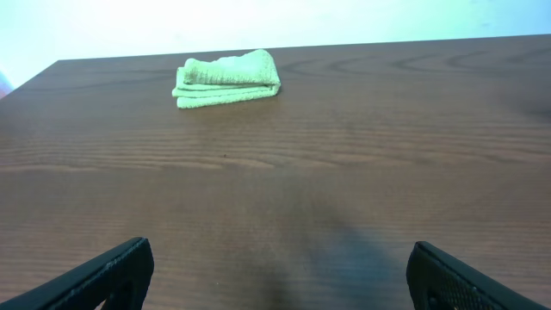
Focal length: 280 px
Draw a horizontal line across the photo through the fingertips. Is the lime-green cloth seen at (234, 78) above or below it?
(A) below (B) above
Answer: B
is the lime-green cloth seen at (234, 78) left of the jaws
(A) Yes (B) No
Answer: A
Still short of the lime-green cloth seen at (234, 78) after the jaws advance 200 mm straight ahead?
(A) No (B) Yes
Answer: B
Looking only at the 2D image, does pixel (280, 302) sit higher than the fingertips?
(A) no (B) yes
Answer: A
